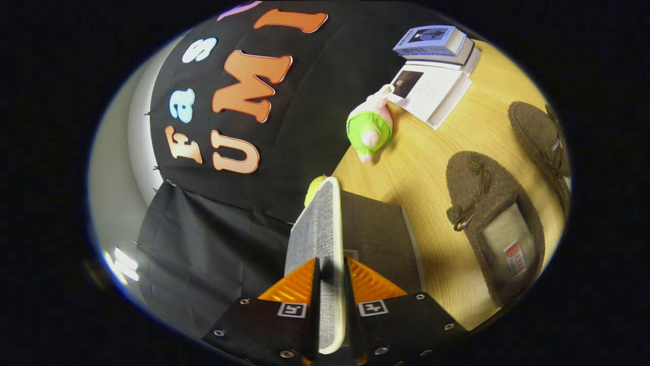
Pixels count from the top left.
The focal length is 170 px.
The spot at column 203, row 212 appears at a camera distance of 90.9 centimeters.
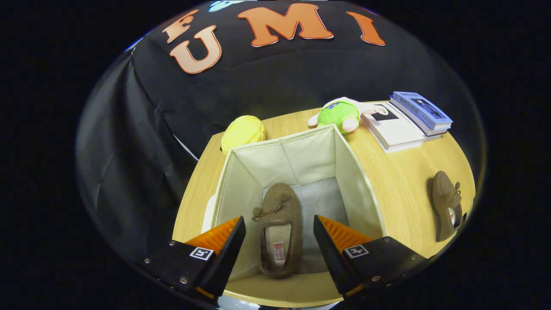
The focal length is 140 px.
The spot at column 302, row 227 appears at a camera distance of 25.6 centimeters.
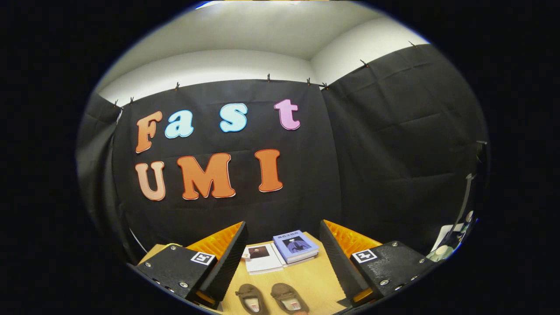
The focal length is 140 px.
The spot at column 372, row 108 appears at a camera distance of 85.6 centimeters.
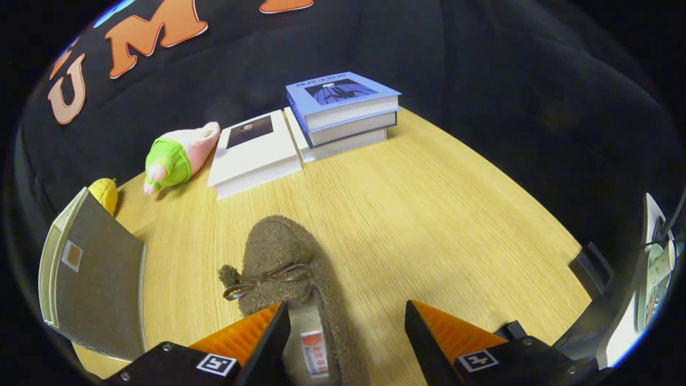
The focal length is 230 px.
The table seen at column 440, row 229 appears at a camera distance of 25.9 centimeters.
